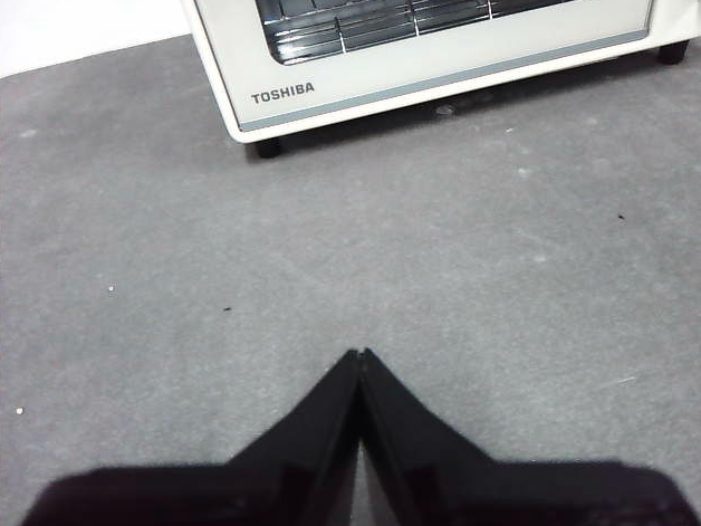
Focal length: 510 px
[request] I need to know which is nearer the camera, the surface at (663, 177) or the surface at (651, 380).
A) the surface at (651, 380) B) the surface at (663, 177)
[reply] A) the surface at (651, 380)
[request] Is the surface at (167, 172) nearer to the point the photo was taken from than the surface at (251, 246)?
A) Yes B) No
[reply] B) No
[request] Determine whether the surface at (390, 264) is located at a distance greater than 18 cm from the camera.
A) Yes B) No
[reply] A) Yes
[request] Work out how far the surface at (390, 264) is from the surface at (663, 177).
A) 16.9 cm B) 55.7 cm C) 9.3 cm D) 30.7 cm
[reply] A) 16.9 cm
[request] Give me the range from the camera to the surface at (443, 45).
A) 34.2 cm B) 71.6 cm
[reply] A) 34.2 cm
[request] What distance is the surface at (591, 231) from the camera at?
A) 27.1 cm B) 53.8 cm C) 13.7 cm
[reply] A) 27.1 cm
